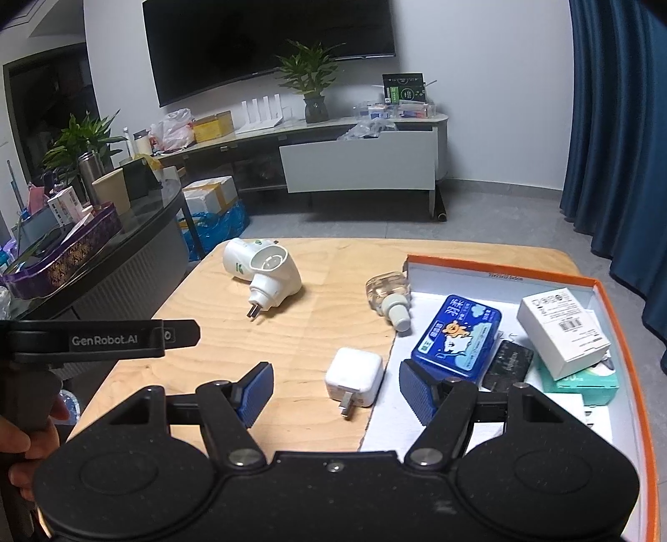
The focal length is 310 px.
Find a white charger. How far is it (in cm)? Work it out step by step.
Pixel: (354, 377)
Edge pixels: (325, 374), (379, 389)
Apparent span = √((379 - 325)² + (389 - 374)²) = 56 px
Actual span ≈ 4.3 cm
Distance from the camera = focal length · actual span / apparent span = 310 · 4.3 / 56 = 23.8 cm
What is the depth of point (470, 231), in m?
1.16
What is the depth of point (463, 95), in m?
1.14
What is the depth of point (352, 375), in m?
0.23
